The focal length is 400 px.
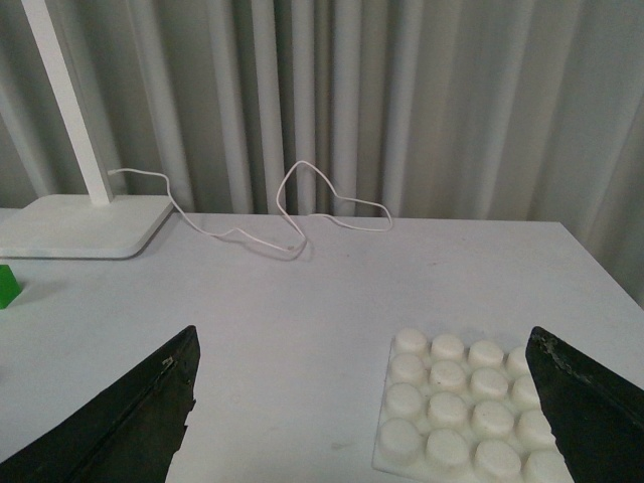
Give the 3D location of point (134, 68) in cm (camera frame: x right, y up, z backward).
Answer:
(-26.2, 24.7, -55.3)

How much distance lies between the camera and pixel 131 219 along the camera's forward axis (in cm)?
54.3

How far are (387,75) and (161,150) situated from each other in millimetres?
339

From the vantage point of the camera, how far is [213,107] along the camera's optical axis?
1.886ft

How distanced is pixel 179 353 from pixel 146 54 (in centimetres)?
54.7

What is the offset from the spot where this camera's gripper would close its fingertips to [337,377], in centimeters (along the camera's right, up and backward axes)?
(0.5, -9.0, -24.2)

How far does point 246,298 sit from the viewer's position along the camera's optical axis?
0.430 m

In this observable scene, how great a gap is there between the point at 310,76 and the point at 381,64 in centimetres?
9.8

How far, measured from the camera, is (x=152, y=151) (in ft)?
2.005

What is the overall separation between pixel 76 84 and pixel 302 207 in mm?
331

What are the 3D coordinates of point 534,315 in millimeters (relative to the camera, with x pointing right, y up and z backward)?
(217, -71, -407)

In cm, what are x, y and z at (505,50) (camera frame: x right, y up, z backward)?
(23.3, 24.9, -50.6)

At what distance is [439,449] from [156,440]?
0.802 ft

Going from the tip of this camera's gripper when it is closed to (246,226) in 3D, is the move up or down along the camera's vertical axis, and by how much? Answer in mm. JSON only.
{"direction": "up", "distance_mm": 50}

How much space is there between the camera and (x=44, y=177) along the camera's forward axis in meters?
0.630

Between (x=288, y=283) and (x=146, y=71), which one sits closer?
(x=288, y=283)

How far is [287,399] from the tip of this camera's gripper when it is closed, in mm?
246

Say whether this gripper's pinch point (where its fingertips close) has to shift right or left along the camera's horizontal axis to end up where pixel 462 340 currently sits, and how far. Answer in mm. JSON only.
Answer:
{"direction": "right", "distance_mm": 125}

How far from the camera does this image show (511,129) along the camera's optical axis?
56.2 centimetres

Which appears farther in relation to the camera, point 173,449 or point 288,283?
point 288,283

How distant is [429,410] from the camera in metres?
0.304

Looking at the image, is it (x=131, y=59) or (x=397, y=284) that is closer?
(x=397, y=284)

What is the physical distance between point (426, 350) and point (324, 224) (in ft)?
0.855

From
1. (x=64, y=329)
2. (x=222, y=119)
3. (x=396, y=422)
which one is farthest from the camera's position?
(x=222, y=119)

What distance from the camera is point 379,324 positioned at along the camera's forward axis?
397 millimetres

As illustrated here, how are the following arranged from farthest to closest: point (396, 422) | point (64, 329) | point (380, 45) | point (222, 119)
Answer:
1. point (222, 119)
2. point (380, 45)
3. point (64, 329)
4. point (396, 422)

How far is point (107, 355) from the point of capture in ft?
1.148
